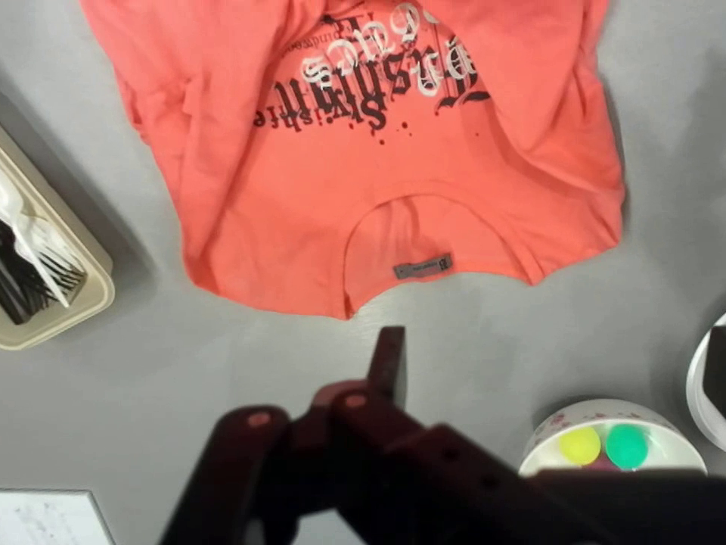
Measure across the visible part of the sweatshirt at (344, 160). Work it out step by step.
Actual size: about 37.5 cm
Edge pixels: (155, 160), (619, 160)
Size in pixels = 619 - 155 = 464 px
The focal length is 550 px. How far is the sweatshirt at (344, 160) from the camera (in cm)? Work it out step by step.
Depth = focal length * actual size / size in pixels = 550 * 37.5 / 464 = 44.5 cm
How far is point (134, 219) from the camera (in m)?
0.508
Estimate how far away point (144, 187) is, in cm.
49.3
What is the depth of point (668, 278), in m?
0.501
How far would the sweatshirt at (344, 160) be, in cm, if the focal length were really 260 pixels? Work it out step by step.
Depth = focal length * actual size / size in pixels = 260 * 37.5 / 464 = 21.0 cm
